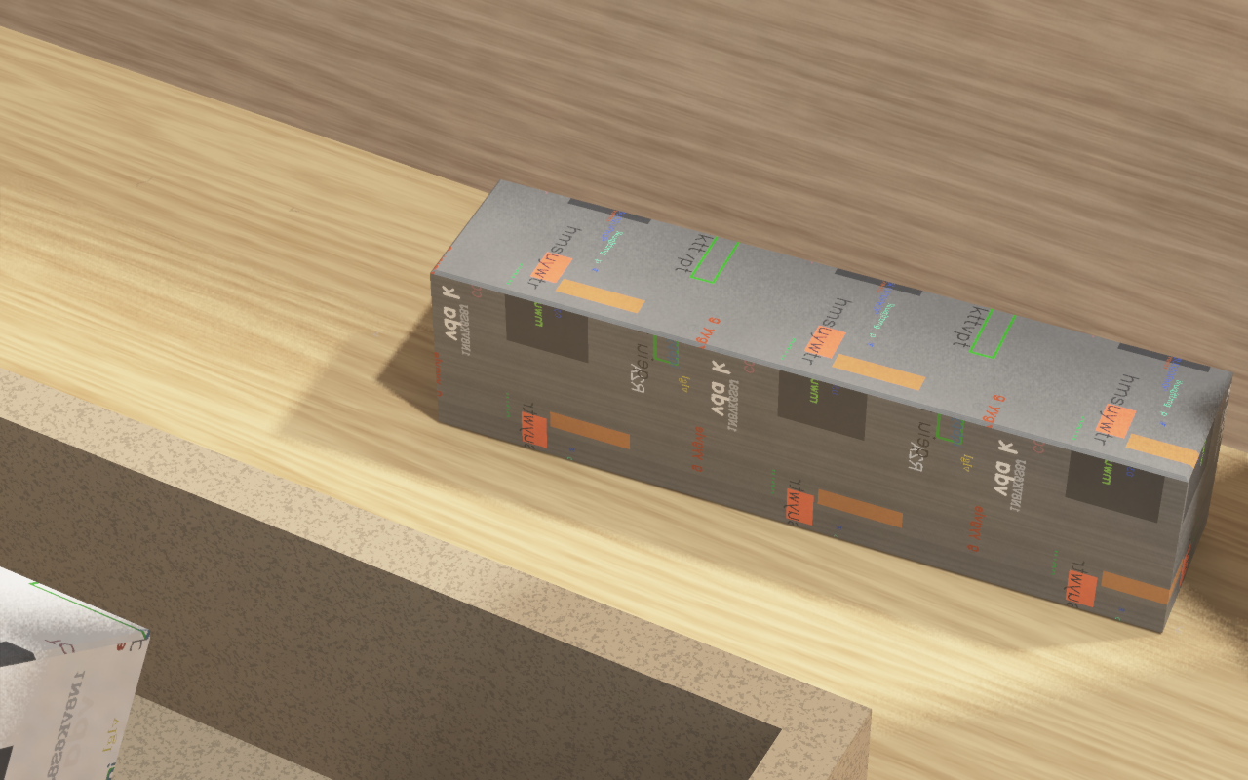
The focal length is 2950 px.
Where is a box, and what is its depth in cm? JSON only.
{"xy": [831, 400], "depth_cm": 65.9}
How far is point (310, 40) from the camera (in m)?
0.932
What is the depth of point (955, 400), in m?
0.650
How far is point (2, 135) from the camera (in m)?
0.804
